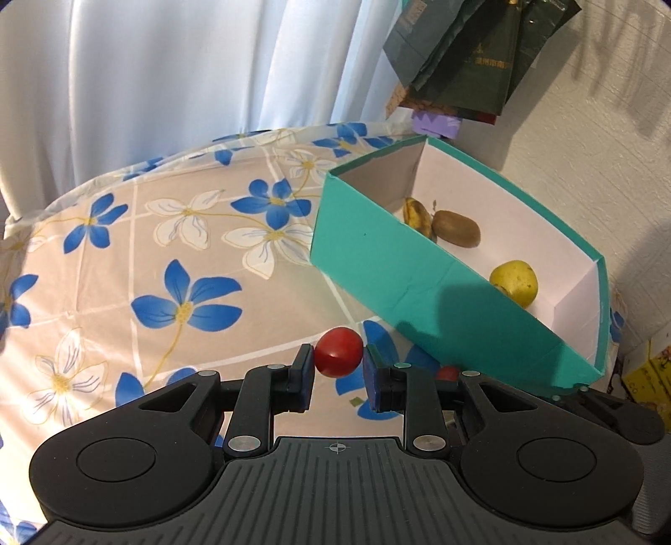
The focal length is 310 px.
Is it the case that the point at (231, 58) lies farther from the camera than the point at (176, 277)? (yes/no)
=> yes
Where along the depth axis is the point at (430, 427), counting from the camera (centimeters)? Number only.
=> 7
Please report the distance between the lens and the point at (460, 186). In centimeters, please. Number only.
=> 39
